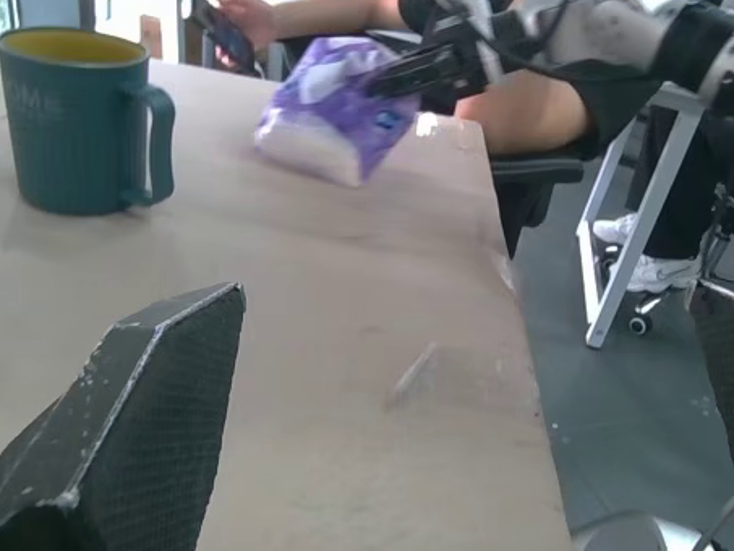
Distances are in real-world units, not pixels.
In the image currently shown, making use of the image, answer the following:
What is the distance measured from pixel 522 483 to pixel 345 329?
0.385ft

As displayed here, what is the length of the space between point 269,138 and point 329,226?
10.0 cm

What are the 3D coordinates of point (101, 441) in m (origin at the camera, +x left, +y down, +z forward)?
(0.025, 0.016, 0.063)

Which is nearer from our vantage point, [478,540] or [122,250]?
[478,540]

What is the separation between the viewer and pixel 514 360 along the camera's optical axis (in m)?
0.328

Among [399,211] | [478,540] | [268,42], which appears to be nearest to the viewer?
[478,540]

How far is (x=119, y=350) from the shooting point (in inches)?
2.89

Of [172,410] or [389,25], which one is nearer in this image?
[172,410]

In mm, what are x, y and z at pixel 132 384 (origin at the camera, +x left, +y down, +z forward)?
(24, 11, 68)

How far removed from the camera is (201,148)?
0.481 meters

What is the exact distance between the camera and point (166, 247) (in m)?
0.371

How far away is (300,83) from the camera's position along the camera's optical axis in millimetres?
466

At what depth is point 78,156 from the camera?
358 mm

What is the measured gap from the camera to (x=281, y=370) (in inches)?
11.66

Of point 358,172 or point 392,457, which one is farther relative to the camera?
point 358,172

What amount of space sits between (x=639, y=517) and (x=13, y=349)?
1.209 ft

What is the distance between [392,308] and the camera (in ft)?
1.151

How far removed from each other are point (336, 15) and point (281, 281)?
2.627ft

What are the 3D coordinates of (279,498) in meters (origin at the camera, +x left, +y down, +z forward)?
(0.032, 0.082, 0.238)

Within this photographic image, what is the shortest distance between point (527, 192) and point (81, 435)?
916 millimetres

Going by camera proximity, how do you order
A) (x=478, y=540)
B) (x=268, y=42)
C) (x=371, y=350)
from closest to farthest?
1. (x=478, y=540)
2. (x=371, y=350)
3. (x=268, y=42)

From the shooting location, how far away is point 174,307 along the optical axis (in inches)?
3.35

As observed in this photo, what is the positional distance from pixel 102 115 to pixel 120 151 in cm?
2.3
